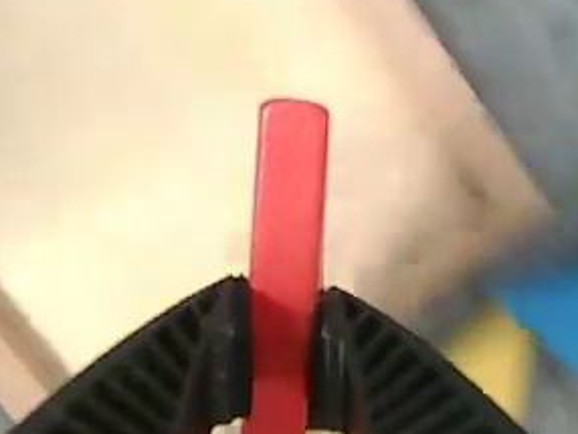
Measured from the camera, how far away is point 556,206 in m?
0.216

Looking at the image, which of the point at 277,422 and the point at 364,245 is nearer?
the point at 277,422

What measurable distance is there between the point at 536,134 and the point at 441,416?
126 mm

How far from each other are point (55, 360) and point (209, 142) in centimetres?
5.9

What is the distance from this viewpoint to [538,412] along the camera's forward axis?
22.3cm

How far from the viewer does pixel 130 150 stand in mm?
200

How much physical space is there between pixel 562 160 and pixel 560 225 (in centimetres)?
1.5

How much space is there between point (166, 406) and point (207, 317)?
0.056 ft

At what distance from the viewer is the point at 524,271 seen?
218mm

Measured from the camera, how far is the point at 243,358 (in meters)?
0.119

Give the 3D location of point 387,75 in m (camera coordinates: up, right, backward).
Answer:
(0.032, 0.022, -0.207)

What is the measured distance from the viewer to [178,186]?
0.665 ft

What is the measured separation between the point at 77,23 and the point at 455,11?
0.277 feet

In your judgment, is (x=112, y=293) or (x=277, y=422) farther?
(x=112, y=293)

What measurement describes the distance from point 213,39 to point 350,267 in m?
0.060

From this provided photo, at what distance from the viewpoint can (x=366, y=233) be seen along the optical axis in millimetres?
207

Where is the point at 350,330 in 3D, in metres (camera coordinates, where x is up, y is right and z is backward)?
(-0.014, 0.008, -0.118)

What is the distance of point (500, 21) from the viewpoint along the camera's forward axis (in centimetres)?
20.7

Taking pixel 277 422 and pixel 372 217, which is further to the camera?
pixel 372 217

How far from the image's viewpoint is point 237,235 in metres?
0.206

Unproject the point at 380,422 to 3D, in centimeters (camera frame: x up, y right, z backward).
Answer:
(-2.2, 1.0, -10.2)
